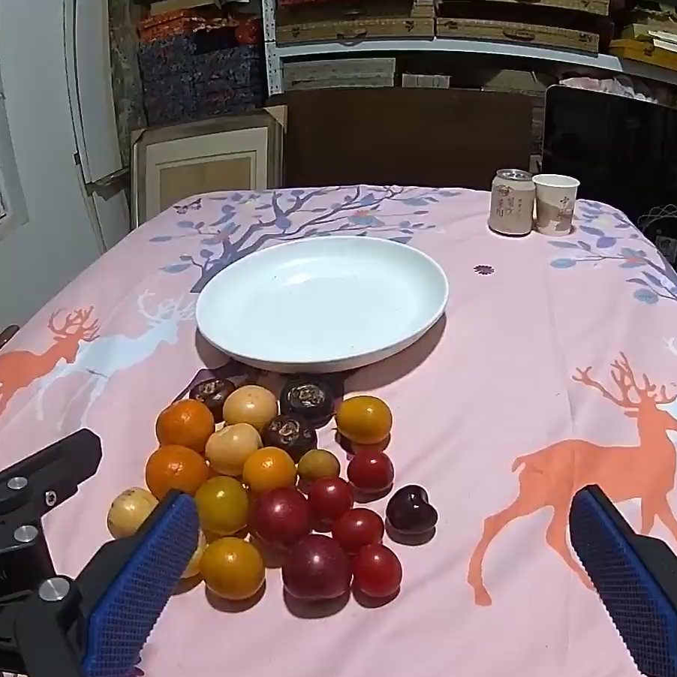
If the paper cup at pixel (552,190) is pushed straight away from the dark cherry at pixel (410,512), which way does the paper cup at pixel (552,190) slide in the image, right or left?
right
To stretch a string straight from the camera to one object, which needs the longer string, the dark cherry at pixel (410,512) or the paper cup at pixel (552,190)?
the paper cup
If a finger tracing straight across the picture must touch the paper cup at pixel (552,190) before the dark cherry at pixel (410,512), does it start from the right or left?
right
